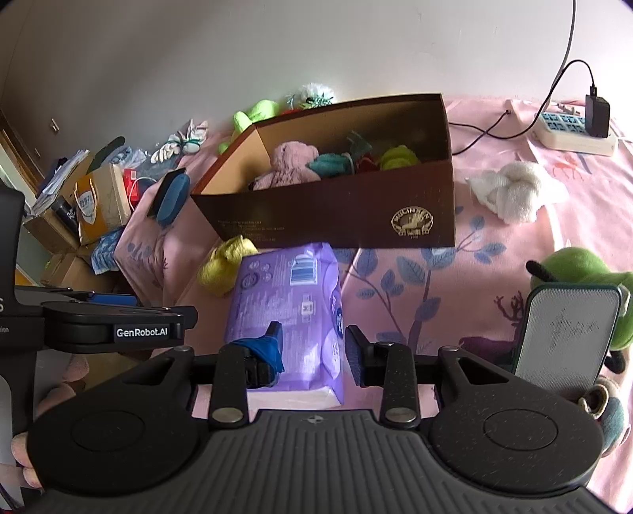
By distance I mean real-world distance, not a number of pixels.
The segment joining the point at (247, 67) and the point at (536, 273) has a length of 30 inches.
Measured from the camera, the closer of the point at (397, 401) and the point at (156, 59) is the point at (397, 401).
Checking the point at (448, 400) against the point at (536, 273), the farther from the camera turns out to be the point at (536, 273).
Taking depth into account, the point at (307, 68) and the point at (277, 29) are 5 inches apart.
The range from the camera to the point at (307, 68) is 24 inches.
